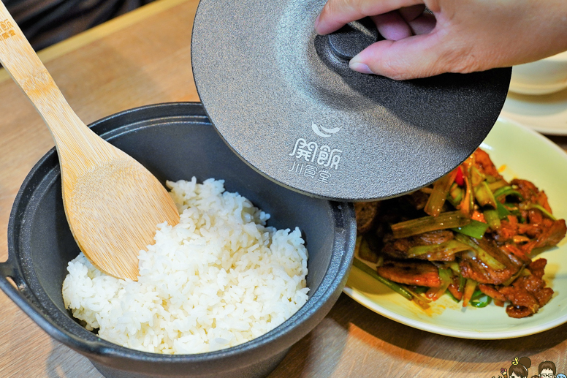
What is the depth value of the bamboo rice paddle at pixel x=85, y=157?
38.0 centimeters
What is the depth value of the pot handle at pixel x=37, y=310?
30.3 centimeters
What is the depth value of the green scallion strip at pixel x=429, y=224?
43.9 centimeters
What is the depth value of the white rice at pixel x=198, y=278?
38.1 centimeters
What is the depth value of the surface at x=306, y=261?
39.5 centimeters
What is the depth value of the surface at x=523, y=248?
44.6 centimeters
